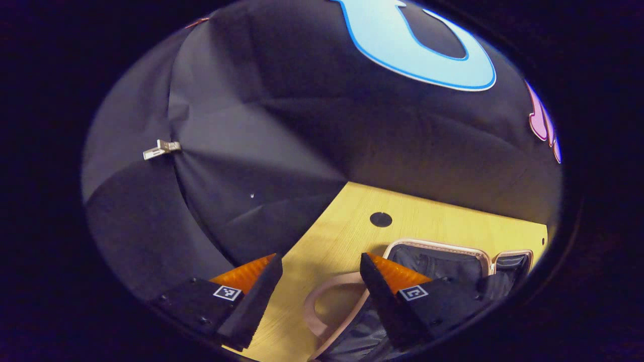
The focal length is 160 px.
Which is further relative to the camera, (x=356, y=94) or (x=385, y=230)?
(x=385, y=230)

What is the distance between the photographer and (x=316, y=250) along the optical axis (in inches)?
11.71

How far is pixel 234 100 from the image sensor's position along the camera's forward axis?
1.069 ft

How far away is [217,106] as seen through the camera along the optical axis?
315 mm

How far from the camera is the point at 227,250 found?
433mm

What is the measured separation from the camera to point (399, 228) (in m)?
0.334

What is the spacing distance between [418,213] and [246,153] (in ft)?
1.623

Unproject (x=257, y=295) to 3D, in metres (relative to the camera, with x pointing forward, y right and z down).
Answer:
(0.069, -0.038, 0.076)

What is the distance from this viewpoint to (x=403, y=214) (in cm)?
37.1

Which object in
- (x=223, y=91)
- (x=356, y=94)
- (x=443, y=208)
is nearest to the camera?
(x=356, y=94)

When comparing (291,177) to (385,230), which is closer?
(385,230)

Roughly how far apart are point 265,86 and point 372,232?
45.7cm

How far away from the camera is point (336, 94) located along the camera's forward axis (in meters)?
0.262

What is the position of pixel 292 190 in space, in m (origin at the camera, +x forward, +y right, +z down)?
(0.481, -0.090, 0.023)

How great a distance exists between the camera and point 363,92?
23.7 centimetres

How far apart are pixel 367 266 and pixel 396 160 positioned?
11.49 inches

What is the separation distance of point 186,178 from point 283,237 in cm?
37.1

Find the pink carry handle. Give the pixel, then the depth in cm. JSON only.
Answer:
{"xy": [322, 302], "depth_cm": 18.9}
